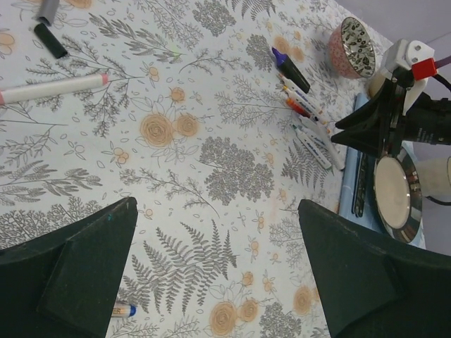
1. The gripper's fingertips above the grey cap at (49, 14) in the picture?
No.
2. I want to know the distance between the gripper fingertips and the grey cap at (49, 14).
0.257 metres.
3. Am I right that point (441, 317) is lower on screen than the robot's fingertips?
Yes.
